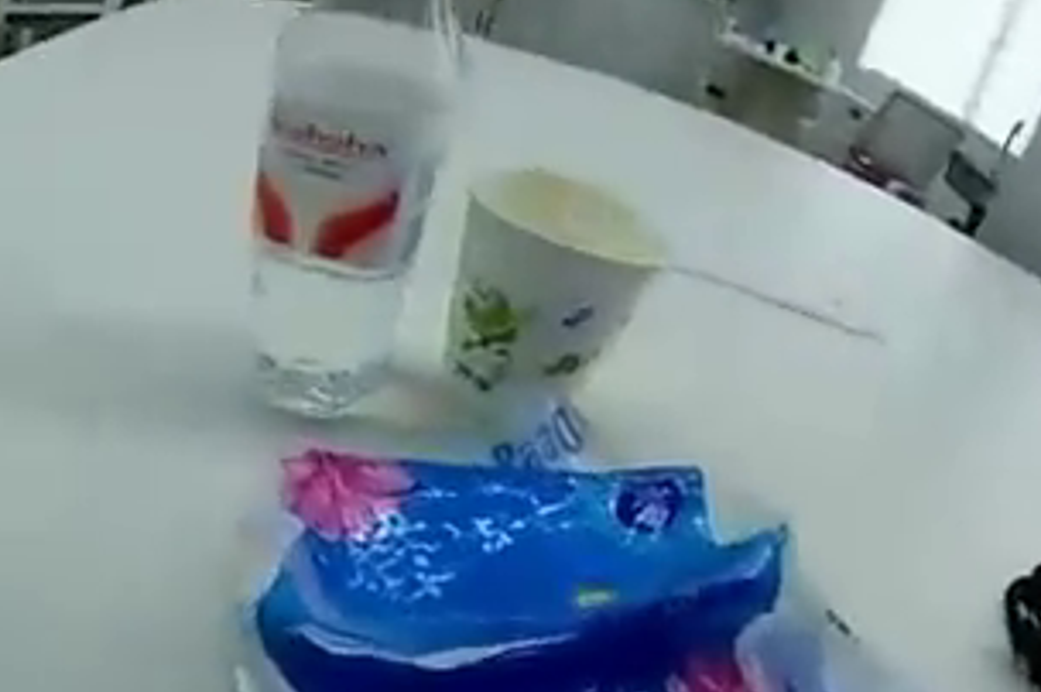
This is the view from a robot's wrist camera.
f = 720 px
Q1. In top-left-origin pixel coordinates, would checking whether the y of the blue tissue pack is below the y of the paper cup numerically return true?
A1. no

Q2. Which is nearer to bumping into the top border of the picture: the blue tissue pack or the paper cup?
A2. the paper cup

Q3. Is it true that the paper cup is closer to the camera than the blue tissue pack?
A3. no

